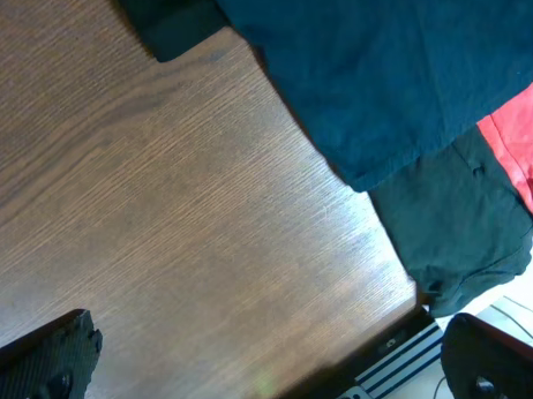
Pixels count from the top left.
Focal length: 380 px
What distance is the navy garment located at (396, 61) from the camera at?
26 centimeters.
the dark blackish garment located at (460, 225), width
12 centimeters.
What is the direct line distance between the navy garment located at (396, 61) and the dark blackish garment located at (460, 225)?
17 centimeters.
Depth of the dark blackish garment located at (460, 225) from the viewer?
34 centimeters.
